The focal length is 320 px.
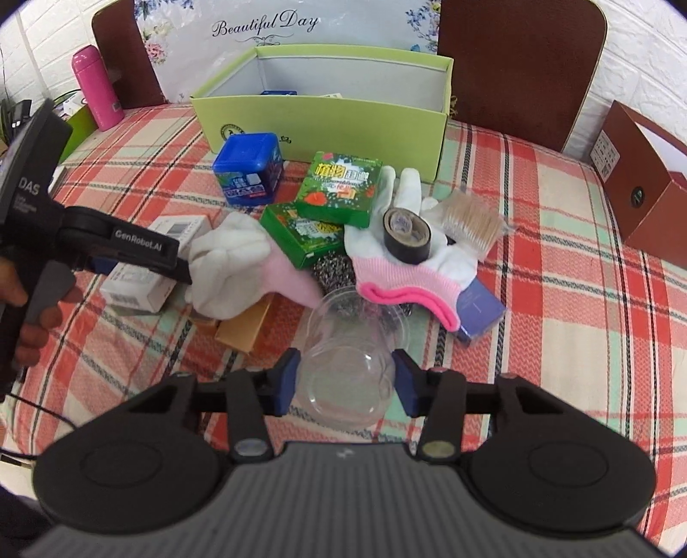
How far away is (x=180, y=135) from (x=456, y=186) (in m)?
0.389

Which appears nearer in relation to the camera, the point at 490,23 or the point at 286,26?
the point at 490,23

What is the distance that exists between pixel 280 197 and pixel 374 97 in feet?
0.696

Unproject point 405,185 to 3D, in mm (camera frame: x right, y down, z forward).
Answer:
(54, -81, 269)

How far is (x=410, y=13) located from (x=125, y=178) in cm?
43.3

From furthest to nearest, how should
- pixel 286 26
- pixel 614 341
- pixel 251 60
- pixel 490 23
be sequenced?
pixel 251 60 → pixel 286 26 → pixel 490 23 → pixel 614 341

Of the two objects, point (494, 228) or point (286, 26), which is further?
point (286, 26)

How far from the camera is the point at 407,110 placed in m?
0.244

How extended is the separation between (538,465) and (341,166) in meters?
0.250

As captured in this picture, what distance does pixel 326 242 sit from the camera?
246mm

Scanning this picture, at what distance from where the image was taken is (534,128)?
1.144ft

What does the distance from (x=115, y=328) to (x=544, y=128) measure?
0.564 meters

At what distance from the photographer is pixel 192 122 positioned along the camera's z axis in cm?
41.1

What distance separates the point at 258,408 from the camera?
0.072m

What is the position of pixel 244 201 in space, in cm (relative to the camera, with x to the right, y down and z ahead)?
(-10.1, -7.7, 30.5)

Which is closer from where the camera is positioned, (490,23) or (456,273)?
(456,273)

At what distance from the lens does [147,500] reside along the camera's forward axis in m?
0.035

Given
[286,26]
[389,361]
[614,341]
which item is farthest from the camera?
[286,26]

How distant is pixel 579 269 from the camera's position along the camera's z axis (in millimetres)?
258

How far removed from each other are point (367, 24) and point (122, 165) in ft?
1.309

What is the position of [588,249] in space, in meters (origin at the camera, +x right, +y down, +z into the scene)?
(0.261, -0.031, 0.267)

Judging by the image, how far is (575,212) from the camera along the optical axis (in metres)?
0.289

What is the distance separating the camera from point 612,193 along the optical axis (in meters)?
0.287
